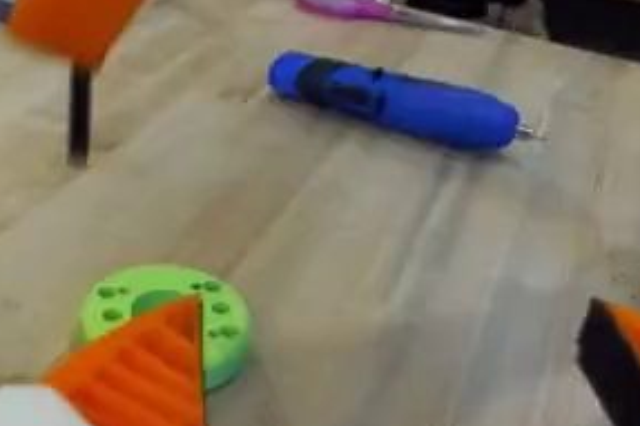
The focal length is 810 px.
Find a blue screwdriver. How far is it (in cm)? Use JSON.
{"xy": [451, 114], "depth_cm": 63.1}
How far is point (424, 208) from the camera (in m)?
0.573
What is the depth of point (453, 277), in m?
0.507
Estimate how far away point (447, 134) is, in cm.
64.1
